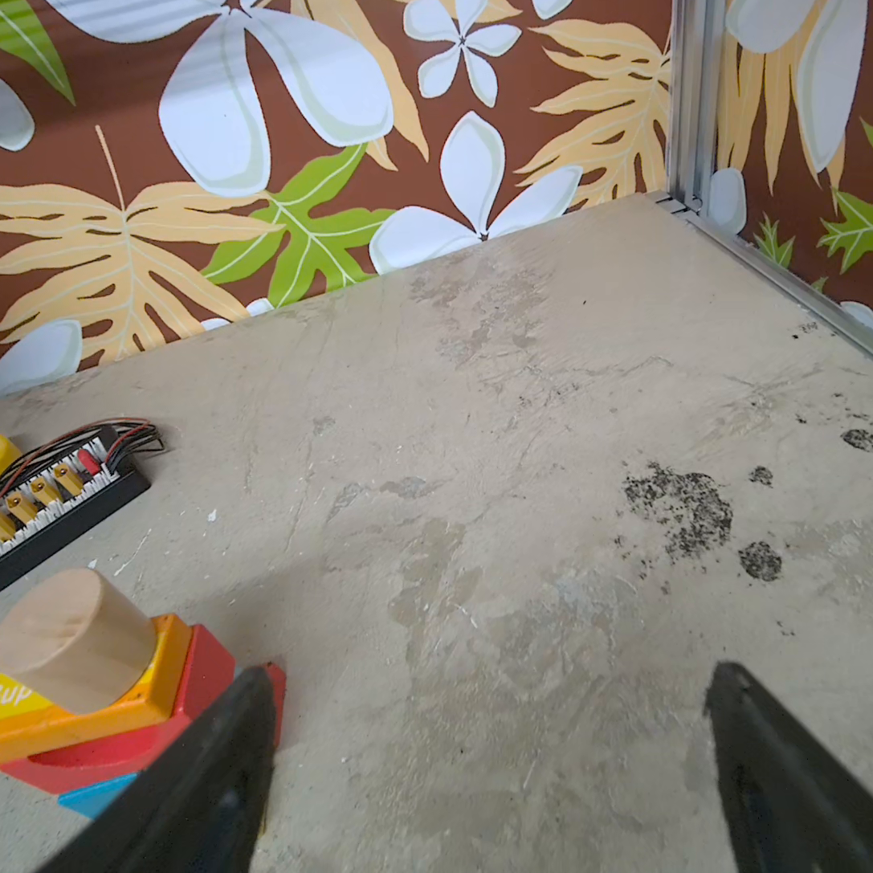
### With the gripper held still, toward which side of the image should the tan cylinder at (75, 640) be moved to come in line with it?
right

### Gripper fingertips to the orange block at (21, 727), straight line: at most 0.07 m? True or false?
false

